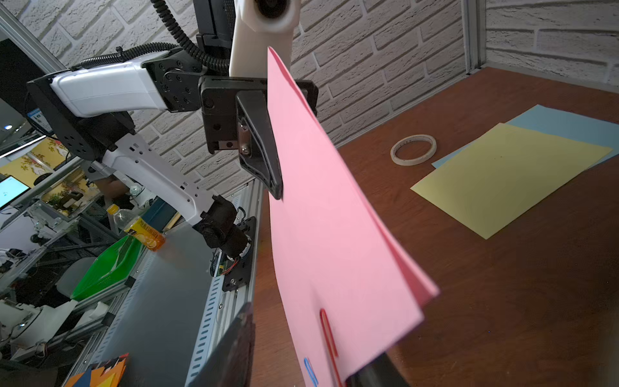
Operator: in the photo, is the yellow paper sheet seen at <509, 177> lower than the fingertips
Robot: No.
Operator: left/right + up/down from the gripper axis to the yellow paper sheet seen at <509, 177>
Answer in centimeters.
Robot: You'd move 32.7 centimeters right and 4.8 centimeters down.
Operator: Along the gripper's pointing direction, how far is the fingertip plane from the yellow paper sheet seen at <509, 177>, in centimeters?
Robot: Roughly 25.2 centimeters ahead of the tips.
